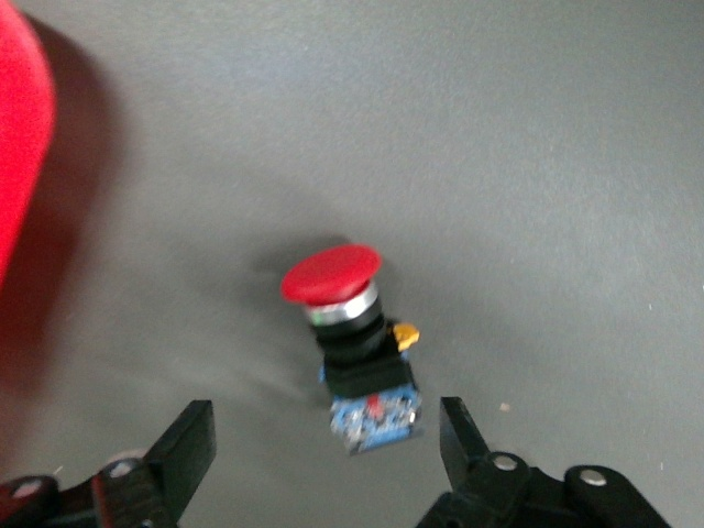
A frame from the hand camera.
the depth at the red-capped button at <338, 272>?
153 mm

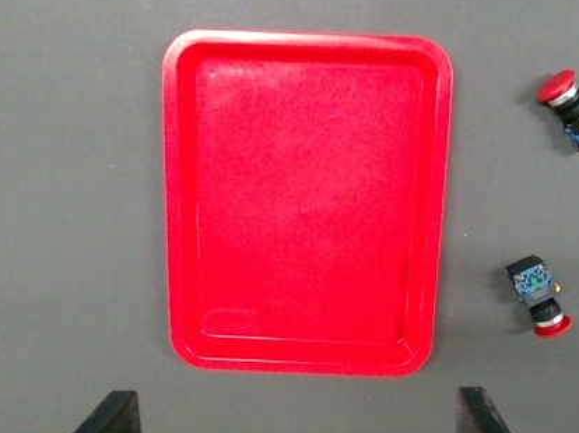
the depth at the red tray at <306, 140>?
526 mm

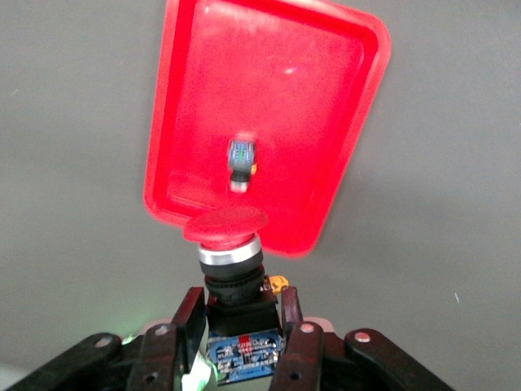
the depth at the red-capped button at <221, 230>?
134 mm

